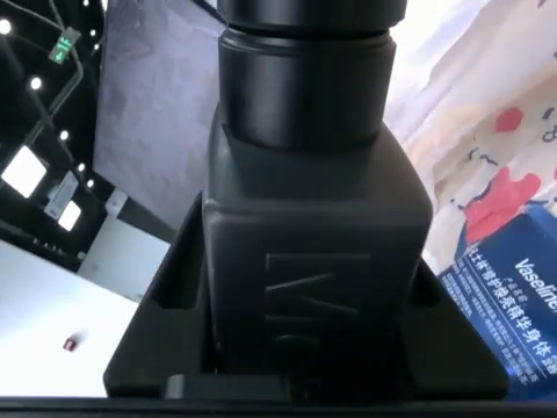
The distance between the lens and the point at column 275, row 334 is seventy-two millimetres.
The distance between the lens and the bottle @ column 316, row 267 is sixty-four millimetres.
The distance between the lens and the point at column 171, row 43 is five hundred three millimetres.
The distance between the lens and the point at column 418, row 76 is two hundred thirty-two millimetres.
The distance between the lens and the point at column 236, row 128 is seventy-two millimetres.
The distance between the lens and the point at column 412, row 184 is sixty-five millimetres.
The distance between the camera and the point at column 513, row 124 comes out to two hundred thirty-four millimetres.
